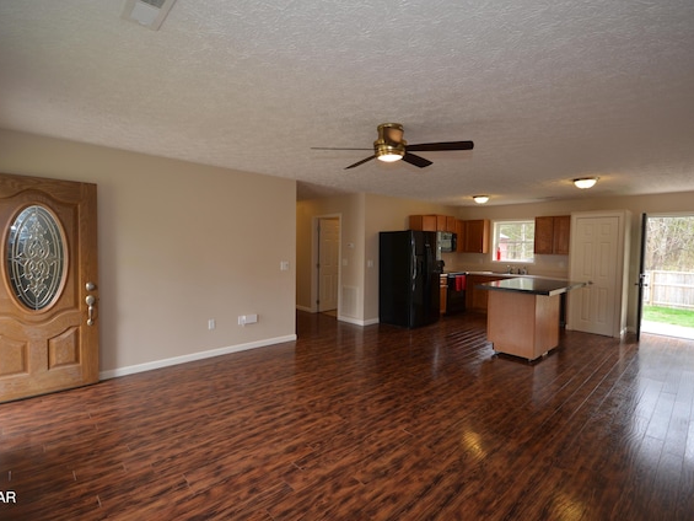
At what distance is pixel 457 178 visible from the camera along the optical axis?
16.1ft

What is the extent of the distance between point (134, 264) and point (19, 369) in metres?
1.30

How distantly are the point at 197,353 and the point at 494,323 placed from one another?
3.92 meters

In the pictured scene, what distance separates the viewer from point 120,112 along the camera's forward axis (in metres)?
2.69

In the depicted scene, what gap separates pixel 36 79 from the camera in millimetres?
2179

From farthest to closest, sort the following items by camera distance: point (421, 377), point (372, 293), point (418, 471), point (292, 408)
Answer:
point (372, 293)
point (421, 377)
point (292, 408)
point (418, 471)

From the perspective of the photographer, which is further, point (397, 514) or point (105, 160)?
point (105, 160)

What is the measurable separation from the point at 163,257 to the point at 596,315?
22.3ft

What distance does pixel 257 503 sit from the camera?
1999mm

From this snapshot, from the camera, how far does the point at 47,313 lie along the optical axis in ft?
10.9

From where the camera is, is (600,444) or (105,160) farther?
(105,160)

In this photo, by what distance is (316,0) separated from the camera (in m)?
1.41

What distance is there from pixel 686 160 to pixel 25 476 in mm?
6219

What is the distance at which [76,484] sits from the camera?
215cm

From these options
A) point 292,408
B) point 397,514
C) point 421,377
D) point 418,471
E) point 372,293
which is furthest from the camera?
point 372,293

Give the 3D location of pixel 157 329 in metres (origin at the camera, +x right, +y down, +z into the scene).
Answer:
(-2.16, 0.79, 4.06)

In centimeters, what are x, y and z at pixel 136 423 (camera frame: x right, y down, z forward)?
(-170, 132, 287)

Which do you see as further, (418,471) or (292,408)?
(292,408)

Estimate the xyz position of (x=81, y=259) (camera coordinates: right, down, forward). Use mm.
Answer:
(-2587, -6, 3479)

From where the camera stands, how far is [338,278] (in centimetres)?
724

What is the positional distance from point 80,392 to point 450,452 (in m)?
3.43

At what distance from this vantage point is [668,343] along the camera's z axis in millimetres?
5307

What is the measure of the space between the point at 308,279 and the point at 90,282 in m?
4.42
